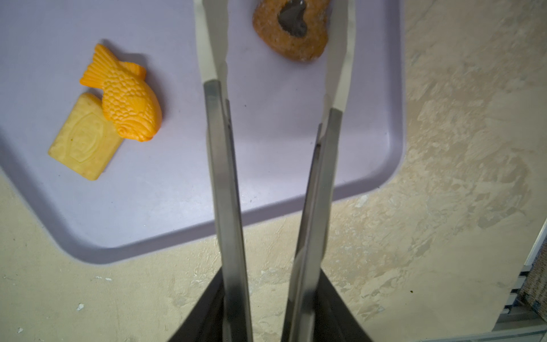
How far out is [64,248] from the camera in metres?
0.174

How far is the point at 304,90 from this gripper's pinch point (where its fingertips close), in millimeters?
126

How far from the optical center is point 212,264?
204mm

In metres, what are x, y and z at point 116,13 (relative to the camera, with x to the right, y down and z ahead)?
(-0.106, -0.100, 0.132)

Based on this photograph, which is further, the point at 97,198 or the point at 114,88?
the point at 97,198

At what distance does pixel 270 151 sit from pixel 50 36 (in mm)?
172

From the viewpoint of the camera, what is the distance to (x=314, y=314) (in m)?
0.072

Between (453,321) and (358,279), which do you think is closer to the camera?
(358,279)

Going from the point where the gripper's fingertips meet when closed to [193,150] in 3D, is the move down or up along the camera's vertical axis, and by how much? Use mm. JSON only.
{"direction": "up", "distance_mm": 66}

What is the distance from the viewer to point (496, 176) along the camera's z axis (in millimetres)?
190

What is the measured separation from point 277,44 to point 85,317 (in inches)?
13.01

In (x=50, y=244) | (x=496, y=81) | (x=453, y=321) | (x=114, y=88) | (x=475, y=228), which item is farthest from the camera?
(x=453, y=321)

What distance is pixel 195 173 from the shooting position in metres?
0.170

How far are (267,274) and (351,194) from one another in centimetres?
12.2

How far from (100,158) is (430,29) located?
27.4 cm

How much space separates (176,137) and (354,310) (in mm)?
274

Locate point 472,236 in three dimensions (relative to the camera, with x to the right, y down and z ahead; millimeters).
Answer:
(223, 69, 212)

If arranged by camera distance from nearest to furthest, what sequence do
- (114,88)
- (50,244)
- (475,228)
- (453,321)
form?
(114,88) < (50,244) < (475,228) < (453,321)

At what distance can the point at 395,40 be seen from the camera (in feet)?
0.471

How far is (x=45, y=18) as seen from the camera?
0.130m

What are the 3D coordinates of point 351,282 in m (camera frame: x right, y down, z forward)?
(0.093, 0.123, 0.224)

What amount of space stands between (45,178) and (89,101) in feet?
0.280

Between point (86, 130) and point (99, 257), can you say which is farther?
point (99, 257)

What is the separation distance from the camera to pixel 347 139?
166 mm

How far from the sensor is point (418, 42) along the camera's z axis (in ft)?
0.485

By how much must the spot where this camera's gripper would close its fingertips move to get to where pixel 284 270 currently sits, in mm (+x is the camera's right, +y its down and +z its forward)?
(14, 54, 117)

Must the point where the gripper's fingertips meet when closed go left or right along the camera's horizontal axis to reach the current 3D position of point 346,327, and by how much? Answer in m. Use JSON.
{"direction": "right", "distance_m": 0.023}
